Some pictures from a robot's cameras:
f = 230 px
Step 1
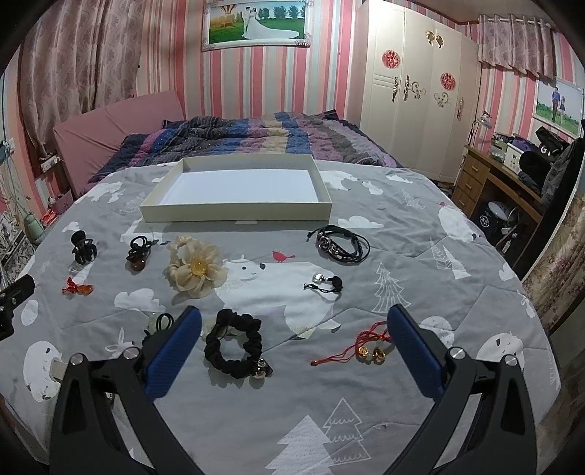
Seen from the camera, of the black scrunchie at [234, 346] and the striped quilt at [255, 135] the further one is the striped quilt.
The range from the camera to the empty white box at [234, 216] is 35cm.
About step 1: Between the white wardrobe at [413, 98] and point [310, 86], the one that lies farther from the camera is point [310, 86].
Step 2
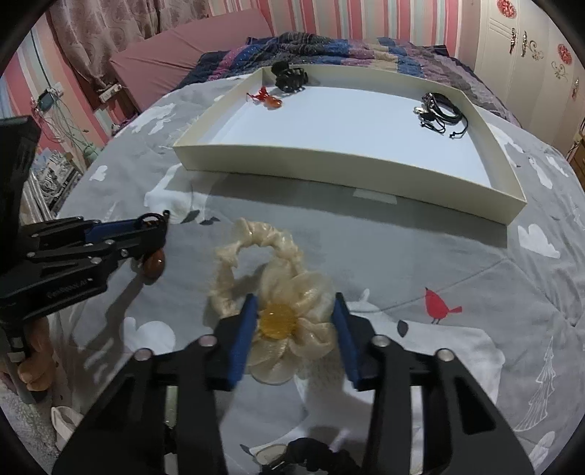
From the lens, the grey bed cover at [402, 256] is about 14cm away.
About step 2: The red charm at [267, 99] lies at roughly 27cm from the camera.
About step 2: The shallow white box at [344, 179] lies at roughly 17cm from the camera.
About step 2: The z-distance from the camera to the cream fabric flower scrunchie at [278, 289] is 11cm.
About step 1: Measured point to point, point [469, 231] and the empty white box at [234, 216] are 47cm apart.
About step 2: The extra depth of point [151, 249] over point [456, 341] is 5cm.
